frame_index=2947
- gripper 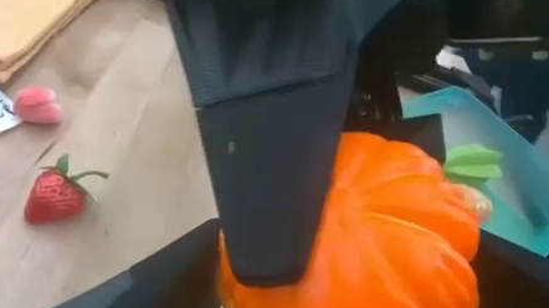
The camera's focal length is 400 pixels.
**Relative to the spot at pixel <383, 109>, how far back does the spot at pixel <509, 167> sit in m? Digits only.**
0.292

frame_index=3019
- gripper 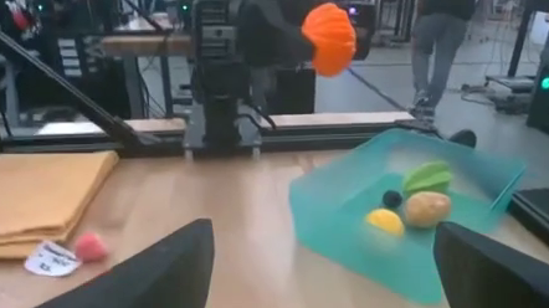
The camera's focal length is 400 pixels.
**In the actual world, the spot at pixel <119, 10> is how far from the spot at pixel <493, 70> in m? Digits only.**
3.600

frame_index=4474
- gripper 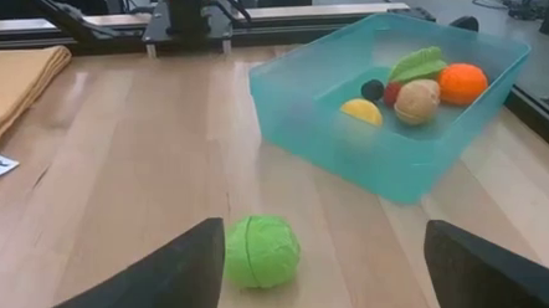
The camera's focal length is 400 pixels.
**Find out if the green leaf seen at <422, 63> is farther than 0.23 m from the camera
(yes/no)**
yes

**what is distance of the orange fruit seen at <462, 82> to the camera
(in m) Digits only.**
0.433

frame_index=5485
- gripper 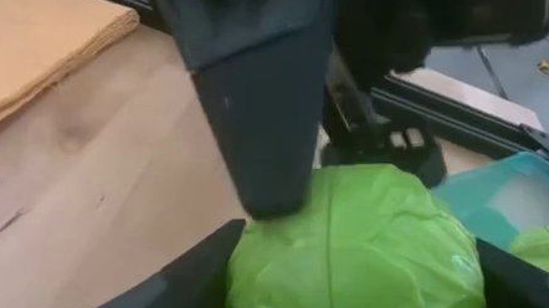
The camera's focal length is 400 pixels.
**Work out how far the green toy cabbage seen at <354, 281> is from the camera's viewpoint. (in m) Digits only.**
0.066

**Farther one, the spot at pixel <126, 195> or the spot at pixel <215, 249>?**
spot at pixel <126, 195>

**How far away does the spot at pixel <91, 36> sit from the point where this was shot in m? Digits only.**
0.374

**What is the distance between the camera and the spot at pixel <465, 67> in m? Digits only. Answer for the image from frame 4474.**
0.440

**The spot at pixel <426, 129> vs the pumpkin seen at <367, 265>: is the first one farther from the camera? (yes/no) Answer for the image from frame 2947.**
yes

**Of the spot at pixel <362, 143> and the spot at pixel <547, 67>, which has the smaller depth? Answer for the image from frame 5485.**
spot at pixel <362, 143>

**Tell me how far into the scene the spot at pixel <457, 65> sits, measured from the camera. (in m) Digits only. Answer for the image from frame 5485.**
2.882

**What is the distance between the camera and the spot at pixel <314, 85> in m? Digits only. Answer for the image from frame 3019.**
2.625

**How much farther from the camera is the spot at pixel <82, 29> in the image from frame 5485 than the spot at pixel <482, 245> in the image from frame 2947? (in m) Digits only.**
0.296

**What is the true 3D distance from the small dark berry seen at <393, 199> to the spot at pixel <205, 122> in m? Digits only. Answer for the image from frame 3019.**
0.318

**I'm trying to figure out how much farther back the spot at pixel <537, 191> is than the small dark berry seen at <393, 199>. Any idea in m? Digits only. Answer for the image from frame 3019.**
1.623

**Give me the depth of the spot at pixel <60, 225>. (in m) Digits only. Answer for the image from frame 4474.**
0.314

